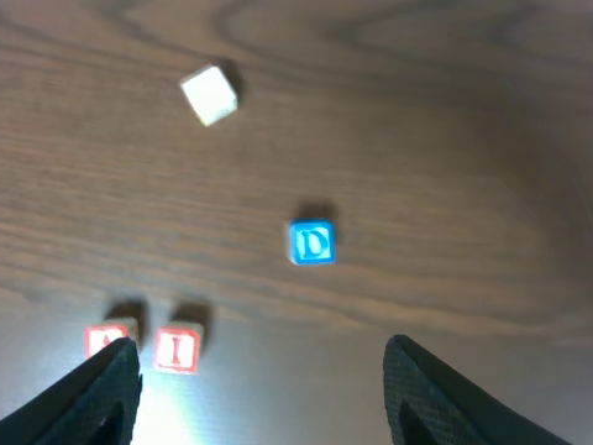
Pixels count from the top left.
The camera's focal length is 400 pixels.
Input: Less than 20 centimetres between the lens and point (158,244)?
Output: no
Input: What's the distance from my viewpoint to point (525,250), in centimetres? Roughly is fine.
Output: I'd estimate 35 centimetres.
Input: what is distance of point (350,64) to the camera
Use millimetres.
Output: Close to 343 millimetres.
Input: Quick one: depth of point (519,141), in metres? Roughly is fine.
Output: Estimated at 0.36 metres.
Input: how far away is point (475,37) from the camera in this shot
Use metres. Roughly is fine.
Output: It's about 0.36 metres away.
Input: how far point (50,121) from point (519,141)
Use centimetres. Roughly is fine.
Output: Somewhere around 39 centimetres.
